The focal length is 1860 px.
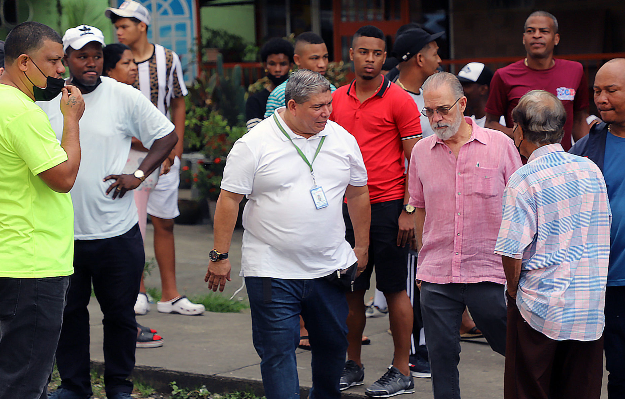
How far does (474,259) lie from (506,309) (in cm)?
29

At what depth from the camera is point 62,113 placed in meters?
8.50

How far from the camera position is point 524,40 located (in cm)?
1207

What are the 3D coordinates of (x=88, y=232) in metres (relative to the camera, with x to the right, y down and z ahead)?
(-1.27, 0.19, 10.60)

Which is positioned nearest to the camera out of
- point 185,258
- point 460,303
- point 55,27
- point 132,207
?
point 460,303

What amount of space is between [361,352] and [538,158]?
5.09 meters

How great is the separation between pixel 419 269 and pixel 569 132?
2.77 m

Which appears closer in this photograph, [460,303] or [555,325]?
[555,325]

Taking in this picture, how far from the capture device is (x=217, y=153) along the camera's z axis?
23508 mm

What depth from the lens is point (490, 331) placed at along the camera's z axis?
9.24m

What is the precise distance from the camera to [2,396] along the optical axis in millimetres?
7981

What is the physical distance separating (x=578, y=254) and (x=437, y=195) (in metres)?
1.76

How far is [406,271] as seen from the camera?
11.3 m

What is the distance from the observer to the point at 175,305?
15318 mm

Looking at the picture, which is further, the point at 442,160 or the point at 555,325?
the point at 442,160

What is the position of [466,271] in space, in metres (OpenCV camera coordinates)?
(0.76, 0.35, 9.14)

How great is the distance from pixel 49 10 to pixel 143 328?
22754mm

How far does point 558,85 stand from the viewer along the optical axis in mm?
11826

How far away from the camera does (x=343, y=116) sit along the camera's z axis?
37.5 feet

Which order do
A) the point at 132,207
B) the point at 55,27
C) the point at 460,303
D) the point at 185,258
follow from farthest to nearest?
the point at 55,27
the point at 185,258
the point at 132,207
the point at 460,303

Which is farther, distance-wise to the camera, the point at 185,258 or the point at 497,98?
the point at 185,258

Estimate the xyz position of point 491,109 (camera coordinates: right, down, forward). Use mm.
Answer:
(1163, -587, 12074)

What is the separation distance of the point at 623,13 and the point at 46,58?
865 inches
